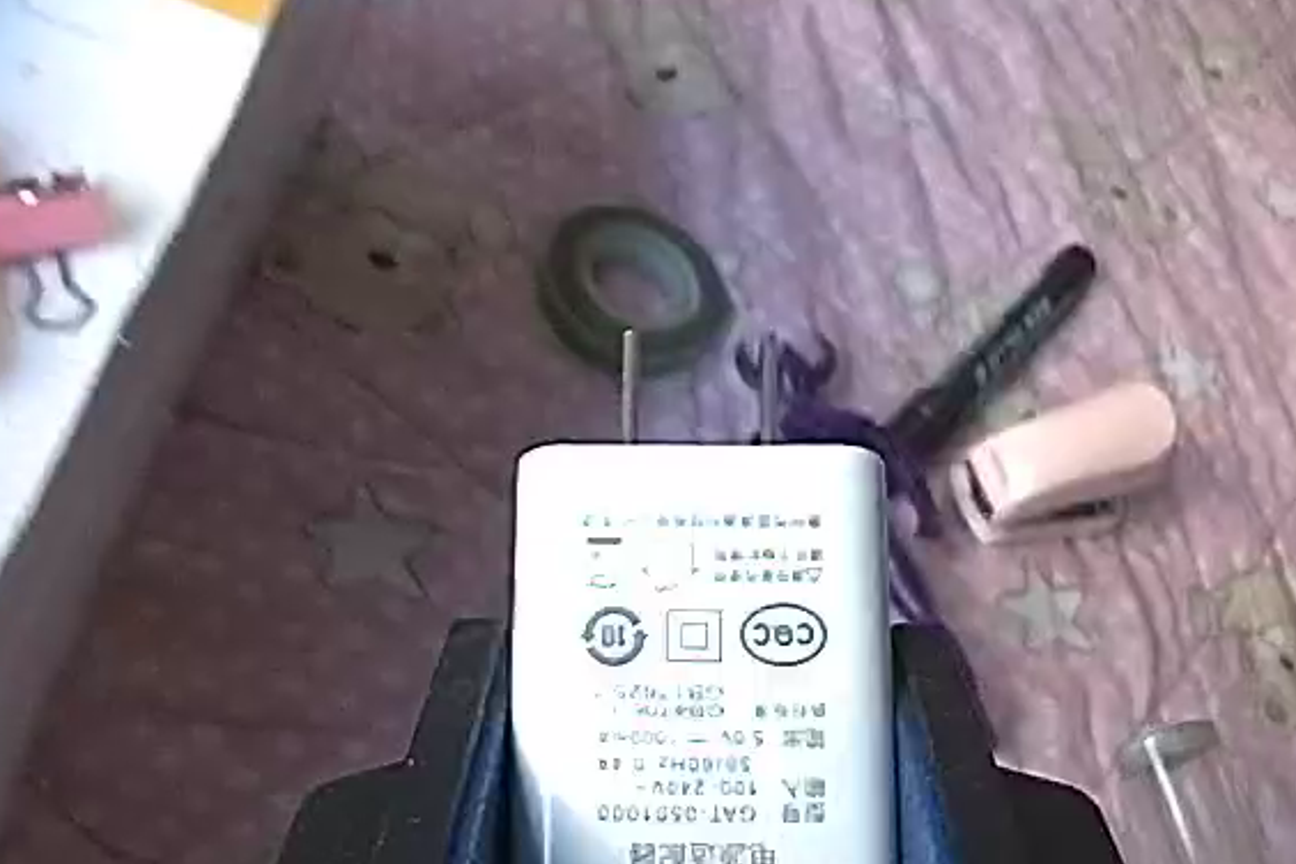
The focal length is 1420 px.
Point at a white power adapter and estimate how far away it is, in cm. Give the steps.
Position in the image: (702, 683)
Endpoints: (508, 706), (895, 702)
Apparent size = √((895 − 508)² + (706 − 702)²) = 387 px
Actual size ≈ 2.9 cm
Distance from the camera = focal length × actual size ÷ apparent size = 1420 × 2.9 ÷ 387 = 10.6 cm
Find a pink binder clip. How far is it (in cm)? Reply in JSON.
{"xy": [35, 224], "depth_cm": 29.7}
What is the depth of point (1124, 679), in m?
0.353
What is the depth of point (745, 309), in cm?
37.6
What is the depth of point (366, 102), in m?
0.371
